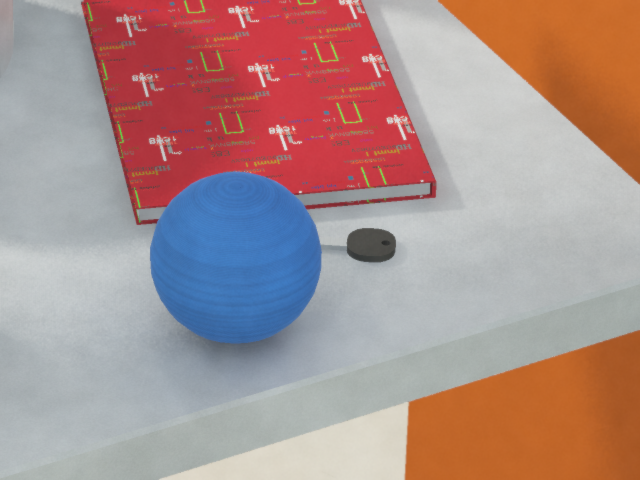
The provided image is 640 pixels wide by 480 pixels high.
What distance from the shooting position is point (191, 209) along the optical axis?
1.161m

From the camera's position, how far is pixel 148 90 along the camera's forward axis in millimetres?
1346

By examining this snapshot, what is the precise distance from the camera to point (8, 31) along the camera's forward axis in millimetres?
1371

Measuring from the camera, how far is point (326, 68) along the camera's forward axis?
1366 mm

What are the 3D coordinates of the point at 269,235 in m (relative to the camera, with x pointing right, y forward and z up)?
(-0.021, 1.153, 0.002)

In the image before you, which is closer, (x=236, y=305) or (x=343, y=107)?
(x=236, y=305)

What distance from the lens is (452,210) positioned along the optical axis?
1.284m

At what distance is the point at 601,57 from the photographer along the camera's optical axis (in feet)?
6.363

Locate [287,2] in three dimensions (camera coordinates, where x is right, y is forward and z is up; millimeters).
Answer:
(-17, 1418, 121)

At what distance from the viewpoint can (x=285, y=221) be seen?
116.0cm

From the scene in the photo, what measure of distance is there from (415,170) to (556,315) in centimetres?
11.0

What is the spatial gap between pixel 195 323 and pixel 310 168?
150 millimetres

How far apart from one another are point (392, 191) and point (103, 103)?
6.26 inches

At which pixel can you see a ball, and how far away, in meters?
(235, 257), 1.149 meters

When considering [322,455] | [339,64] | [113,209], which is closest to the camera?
[113,209]

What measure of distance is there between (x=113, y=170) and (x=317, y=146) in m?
0.096

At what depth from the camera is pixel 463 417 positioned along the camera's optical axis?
2.287m

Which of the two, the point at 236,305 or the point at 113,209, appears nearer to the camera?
the point at 236,305
